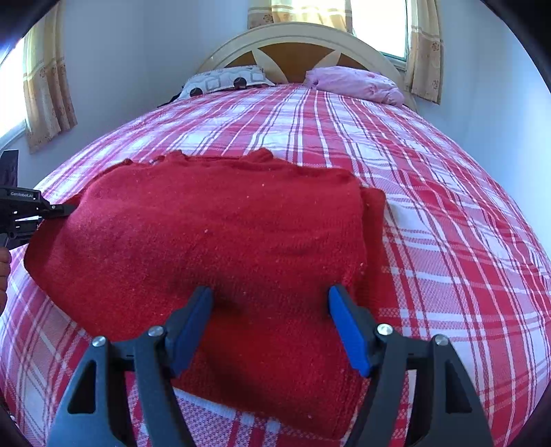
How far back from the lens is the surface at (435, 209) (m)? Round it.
0.20 meters
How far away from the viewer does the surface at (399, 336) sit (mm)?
63 millimeters
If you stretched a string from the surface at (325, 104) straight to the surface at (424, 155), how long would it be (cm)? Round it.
42 centimeters
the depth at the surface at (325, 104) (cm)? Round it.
61 centimeters
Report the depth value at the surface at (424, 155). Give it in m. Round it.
0.33 meters
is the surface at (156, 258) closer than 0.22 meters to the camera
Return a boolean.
True
